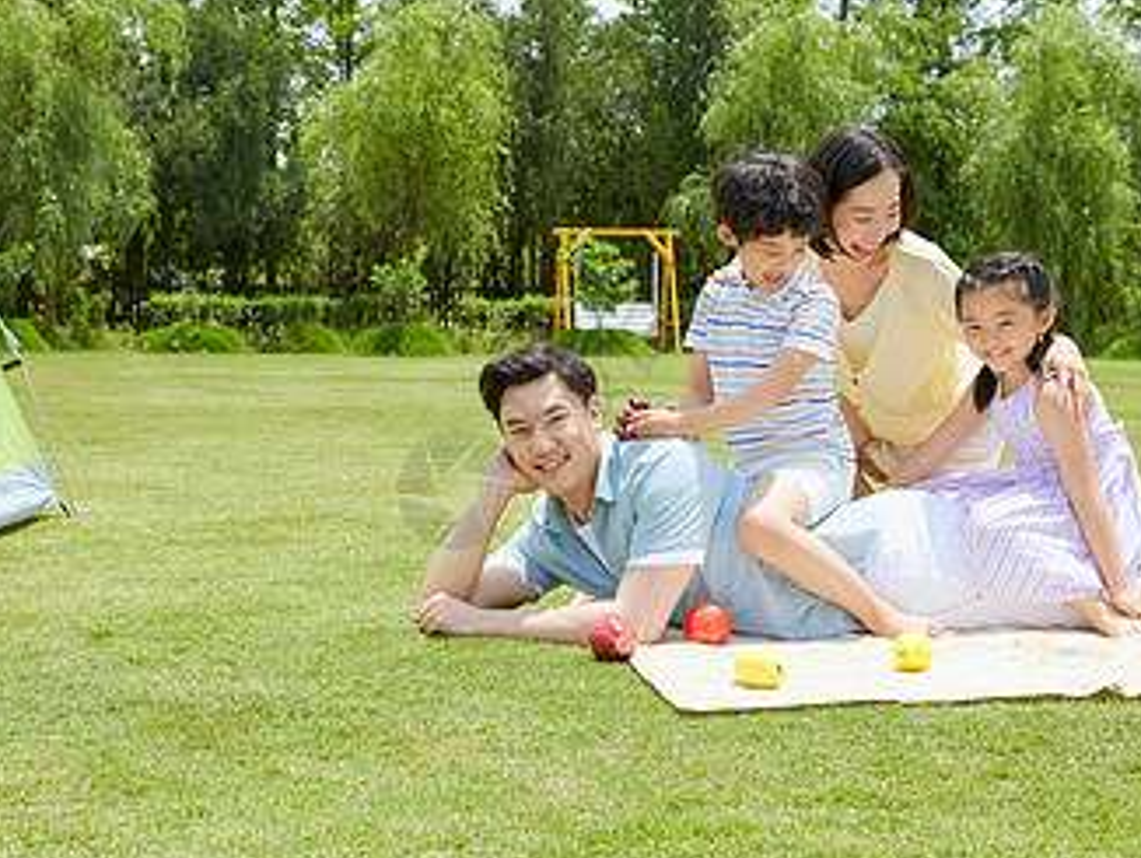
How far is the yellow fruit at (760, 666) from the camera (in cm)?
336.1
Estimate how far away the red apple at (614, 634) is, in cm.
365.4
